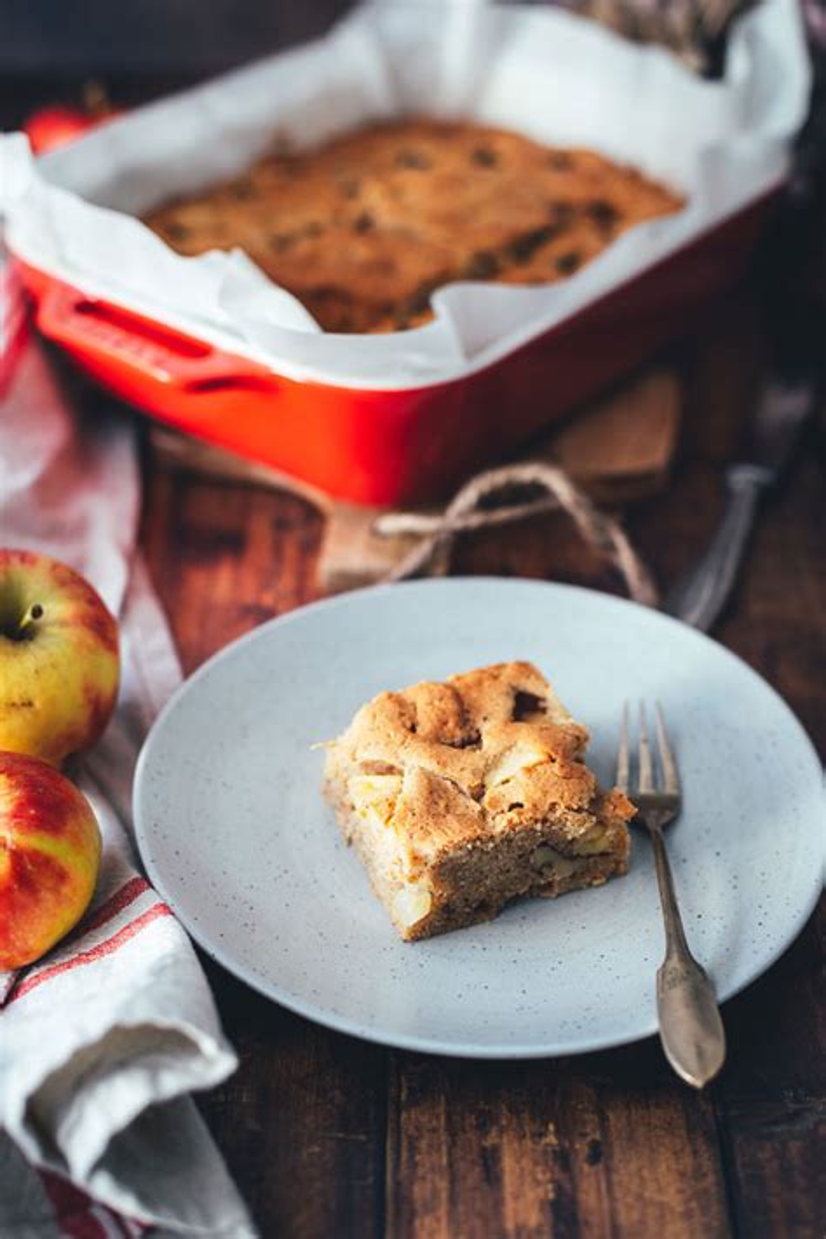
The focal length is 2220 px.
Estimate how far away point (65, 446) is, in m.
1.024
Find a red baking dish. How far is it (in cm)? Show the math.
Pixel: (405, 417)
Opposite edges: (86, 370), (739, 270)
Apparent size = sqrt((739 - 86)^2 + (370 - 270)^2) = 661 px
Real size ≈ 28.6 cm
Depth = focal length * real size / apparent size = 2220 * 28.6 / 661 = 96.1 cm
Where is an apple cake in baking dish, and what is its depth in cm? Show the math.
Pixel: (412, 218)
Opposite edges: (161, 234), (678, 197)
Apparent size = sqrt((678 - 161)^2 + (234 - 197)^2) = 518 px
Real size ≈ 25.1 cm
Depth = focal length * real size / apparent size = 2220 * 25.1 / 518 = 107.6 cm
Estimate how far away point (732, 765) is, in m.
0.843
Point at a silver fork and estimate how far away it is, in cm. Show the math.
Pixel: (680, 962)
Opposite edges: (642, 704), (701, 1088)
Apparent size = sqrt((701 - 642)^2 + (1088 - 704)^2) = 389 px
Real size ≈ 12.9 cm
Depth = focal length * real size / apparent size = 2220 * 12.9 / 389 = 73.6 cm
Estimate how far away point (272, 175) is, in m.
1.111
